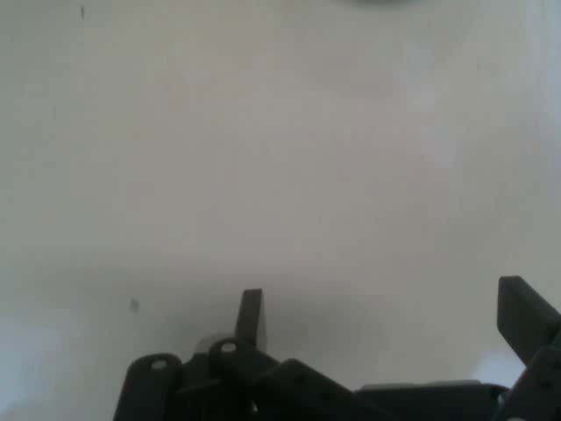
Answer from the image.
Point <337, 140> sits 33.5 centimeters from the camera.
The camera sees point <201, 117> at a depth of 32.0 centimeters.
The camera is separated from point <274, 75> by 32.6 centimeters.
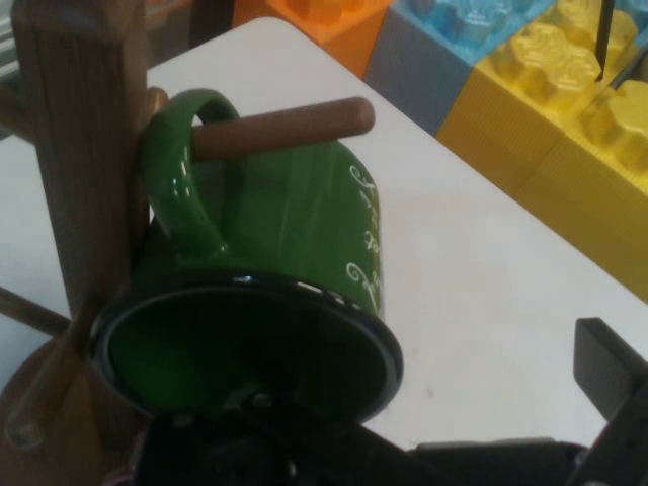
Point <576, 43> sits 93.5 centimeters from the camera.
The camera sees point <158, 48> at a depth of 90.8 centimeters.
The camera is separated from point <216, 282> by 15.6 centimeters.
